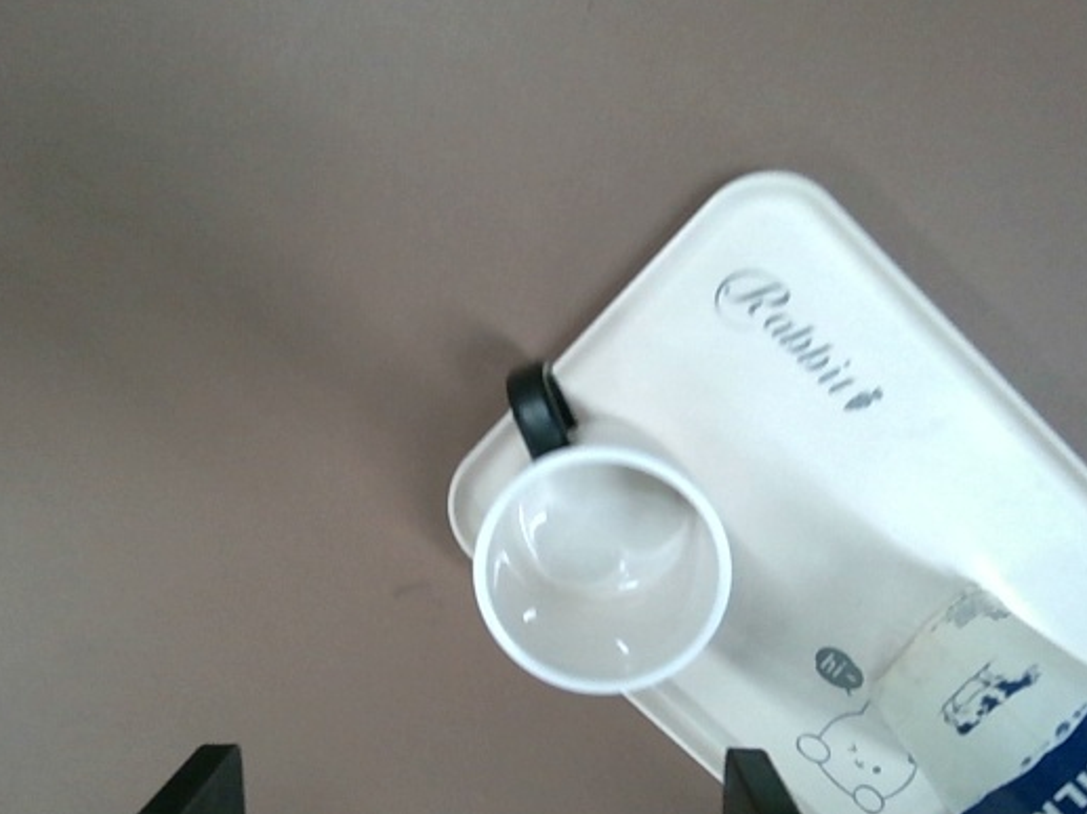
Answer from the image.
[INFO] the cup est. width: 9.0 cm
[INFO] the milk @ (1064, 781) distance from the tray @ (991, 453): 15.3 cm
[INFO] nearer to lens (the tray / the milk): the milk
